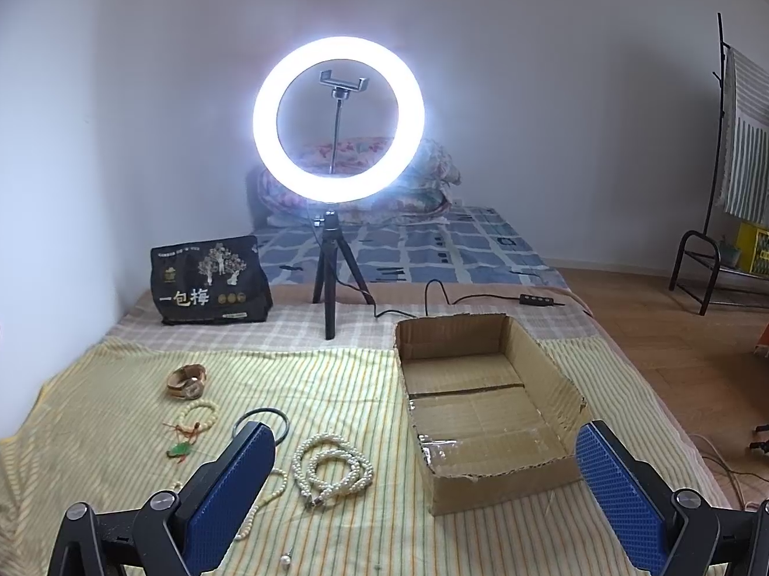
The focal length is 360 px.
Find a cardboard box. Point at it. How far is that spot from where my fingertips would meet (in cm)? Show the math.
Where the fingertips would meet: at (428, 418), depth: about 12.9 cm
Cardboard box: at (496, 417), depth: about 40.5 cm
Ahead = object depth - fingertip depth = 40.5 - 12.9 = 27.6 cm
Right of the fingertips: about 8.2 cm
Down from the fingertips: about 7.8 cm
Distance = sqrt(ahead^2 + right^2 + down^2) = sqrt(27.6^2 + 8.2^2 + 7.8^2) = 29.8 cm
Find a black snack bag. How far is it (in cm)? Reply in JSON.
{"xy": [201, 283], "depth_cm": 55.6}
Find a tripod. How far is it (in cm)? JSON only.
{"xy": [334, 241], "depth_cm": 56.5}
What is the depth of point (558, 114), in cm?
151.3
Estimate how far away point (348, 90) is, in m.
0.431
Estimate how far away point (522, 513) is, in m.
0.290
